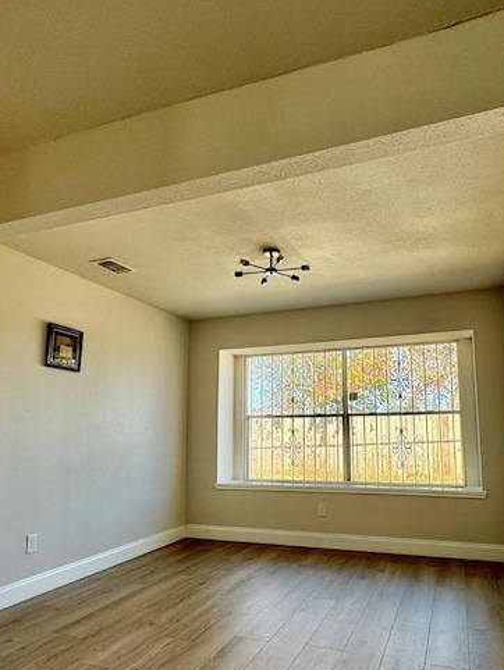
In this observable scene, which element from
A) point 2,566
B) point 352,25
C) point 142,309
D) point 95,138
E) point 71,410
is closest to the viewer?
point 352,25

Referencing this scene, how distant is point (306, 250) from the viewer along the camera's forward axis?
3.44 meters

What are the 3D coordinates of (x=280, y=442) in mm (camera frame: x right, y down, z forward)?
(322, 1203, 5062)

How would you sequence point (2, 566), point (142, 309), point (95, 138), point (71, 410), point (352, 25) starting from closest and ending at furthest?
1. point (352, 25)
2. point (95, 138)
3. point (2, 566)
4. point (71, 410)
5. point (142, 309)

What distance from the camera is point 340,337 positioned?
474cm

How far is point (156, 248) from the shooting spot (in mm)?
3413

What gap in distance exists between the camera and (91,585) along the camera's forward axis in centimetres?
343

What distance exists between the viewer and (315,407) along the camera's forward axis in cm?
497

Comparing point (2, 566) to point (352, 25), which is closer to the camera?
point (352, 25)

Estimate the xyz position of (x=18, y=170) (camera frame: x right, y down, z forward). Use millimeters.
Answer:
(-1031, -716, 2266)

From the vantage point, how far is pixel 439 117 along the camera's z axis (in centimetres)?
148

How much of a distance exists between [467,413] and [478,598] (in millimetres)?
1784

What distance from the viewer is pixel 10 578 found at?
3116mm

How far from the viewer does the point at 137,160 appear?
1.99 meters

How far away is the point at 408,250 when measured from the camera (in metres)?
3.44

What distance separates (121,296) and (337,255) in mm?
2074

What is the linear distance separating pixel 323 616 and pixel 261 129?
2665 mm

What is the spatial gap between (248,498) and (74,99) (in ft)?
13.0

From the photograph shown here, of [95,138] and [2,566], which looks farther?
[2,566]

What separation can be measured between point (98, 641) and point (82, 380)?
6.62 feet

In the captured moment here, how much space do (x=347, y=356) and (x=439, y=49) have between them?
3602 millimetres

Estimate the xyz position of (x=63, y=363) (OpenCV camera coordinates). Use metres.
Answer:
(-1.44, 0.25, 3.73)

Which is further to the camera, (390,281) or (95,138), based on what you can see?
(390,281)
